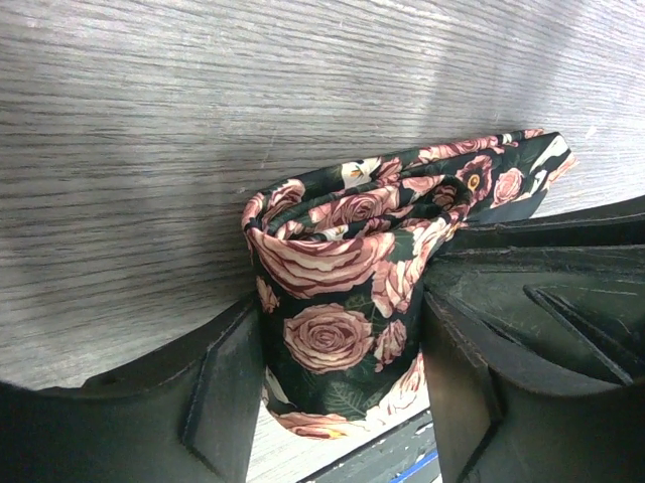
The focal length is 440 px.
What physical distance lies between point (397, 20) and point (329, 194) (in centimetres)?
5.7

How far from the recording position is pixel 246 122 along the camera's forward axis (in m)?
0.12

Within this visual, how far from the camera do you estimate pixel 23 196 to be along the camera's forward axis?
9.6 centimetres

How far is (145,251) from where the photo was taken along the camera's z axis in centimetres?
11.8

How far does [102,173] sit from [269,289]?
4.7 centimetres

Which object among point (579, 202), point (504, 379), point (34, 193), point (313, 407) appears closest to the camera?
point (504, 379)

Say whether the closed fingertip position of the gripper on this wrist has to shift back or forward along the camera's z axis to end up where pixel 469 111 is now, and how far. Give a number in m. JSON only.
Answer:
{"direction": "forward", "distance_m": 0.022}

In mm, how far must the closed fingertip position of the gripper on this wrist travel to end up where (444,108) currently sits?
80

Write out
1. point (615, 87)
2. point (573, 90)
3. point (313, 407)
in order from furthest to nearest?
point (615, 87), point (573, 90), point (313, 407)

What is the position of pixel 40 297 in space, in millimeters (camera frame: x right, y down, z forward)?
(-67, 13, 108)

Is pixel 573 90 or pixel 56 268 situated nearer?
pixel 56 268

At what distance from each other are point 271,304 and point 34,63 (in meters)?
0.07

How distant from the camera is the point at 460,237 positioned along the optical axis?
0.16 m

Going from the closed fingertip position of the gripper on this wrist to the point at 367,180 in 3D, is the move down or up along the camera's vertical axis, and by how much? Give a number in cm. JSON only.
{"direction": "up", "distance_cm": 3.9}

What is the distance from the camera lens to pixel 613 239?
0.14m

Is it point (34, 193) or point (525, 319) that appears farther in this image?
point (525, 319)

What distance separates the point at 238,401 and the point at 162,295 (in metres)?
0.04

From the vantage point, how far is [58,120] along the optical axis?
93 millimetres

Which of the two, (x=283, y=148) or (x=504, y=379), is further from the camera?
(x=283, y=148)

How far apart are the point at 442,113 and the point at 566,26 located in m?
0.08

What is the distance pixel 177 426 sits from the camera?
7.1cm

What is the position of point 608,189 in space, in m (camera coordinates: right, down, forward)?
(0.213, -0.039, 0.309)

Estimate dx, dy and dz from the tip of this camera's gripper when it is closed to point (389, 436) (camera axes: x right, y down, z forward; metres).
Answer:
(0.035, 0.105, 0.123)

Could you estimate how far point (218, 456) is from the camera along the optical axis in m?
0.09

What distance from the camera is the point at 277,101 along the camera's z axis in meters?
0.12

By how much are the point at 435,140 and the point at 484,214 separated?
45mm

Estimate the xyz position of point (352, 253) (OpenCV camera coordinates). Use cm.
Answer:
(0.7, 0.3, 10.2)
